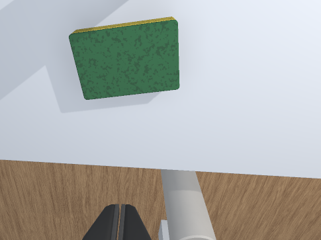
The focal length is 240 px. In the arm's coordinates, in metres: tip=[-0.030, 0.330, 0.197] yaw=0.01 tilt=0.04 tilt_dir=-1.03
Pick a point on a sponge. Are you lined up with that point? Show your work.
Sponge: at (127, 58)
Where the gripper would land: (130, 70)
Gap right in the image ≈ -0.002 m
Gap up in the image ≈ 0.013 m
Image right, in the arm's axes = (cos(yaw), sin(yaw)) = (cos(0.01), sin(0.01)) = (1.000, 0.010)
Image up, in the arm's axes = (-sin(yaw), cos(yaw)) = (-0.010, 1.000)
Move = gap right * image right + gap up * image up = -0.002 * (1.000, 0.010) + 0.013 * (-0.010, 1.000) = (-0.002, 0.013) m
New position = tip + move = (-0.030, 0.330) + (-0.002, 0.013) = (-0.032, 0.343) m
Distance to move = sqrt((-0.002)^2 + 0.013^2) = 0.013 m
Lined up (within 0.02 m)? 0.013 < 0.02, so yes
